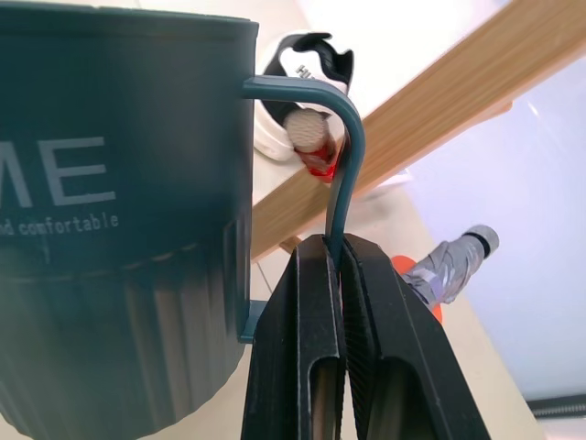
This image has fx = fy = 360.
Prompt: Which one is less deep in the scene, point x=115, y=422 or point x=68, y=187?
Response: Point x=68, y=187.

Prompt: Depth comparison between point x=202, y=131 and point x=129, y=417: which is farther?
Response: Point x=129, y=417.

Prompt: whats closer to the camera point x=69, y=382 or point x=74, y=184
Response: Point x=74, y=184.

Prompt: How far from the camera would you say point x=385, y=147 is?
Response: 0.143 metres.

